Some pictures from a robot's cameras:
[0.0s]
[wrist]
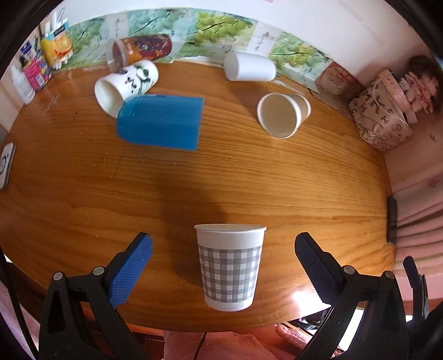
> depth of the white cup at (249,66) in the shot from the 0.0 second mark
I'd estimate 0.246 metres.
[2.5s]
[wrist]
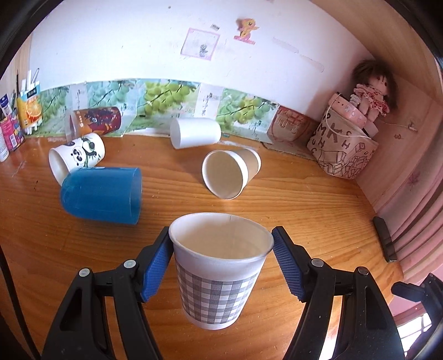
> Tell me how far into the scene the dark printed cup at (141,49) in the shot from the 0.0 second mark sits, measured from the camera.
Maybe 0.192 metres.
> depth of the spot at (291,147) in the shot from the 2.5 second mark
Approximately 0.464 metres.
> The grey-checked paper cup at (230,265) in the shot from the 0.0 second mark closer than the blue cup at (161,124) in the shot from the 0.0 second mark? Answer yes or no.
Yes
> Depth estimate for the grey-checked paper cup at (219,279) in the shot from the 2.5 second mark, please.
I'd say 0.082 metres.
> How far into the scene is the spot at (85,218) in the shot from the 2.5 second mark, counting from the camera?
It's roughly 0.152 metres from the lens.
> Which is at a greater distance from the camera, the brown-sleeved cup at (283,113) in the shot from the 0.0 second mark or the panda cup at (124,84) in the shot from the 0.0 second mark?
the brown-sleeved cup
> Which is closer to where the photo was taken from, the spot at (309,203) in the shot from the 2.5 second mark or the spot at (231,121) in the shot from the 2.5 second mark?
Looks like the spot at (309,203) in the shot from the 2.5 second mark.
